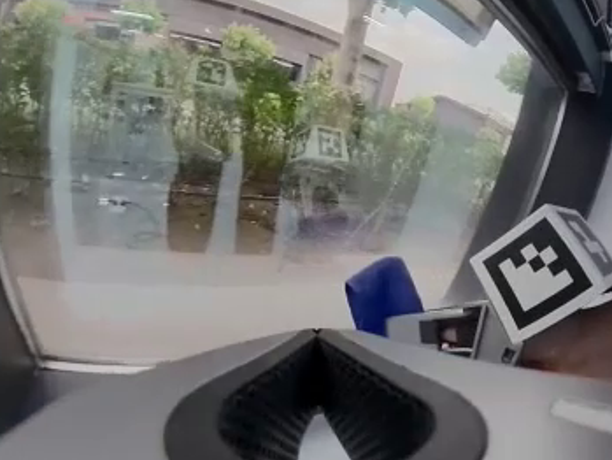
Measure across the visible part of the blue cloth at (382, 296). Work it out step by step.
Real size ≈ 7.0 cm
Endpoints: (352, 312), (413, 281)
Size in the image = √((413 − 352)² + (312 − 281)²) = 68 px
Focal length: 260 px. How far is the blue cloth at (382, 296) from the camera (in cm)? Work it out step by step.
Depth = focal length × real size / size in the image = 260 × 7.0 / 68 = 26.8 cm
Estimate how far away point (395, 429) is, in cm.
6.2
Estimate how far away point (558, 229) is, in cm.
13.1
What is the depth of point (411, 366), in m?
0.07
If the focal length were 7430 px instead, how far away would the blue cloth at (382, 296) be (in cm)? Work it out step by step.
Depth = focal length × real size / size in the image = 7430 × 7.0 / 68 = 764.9 cm
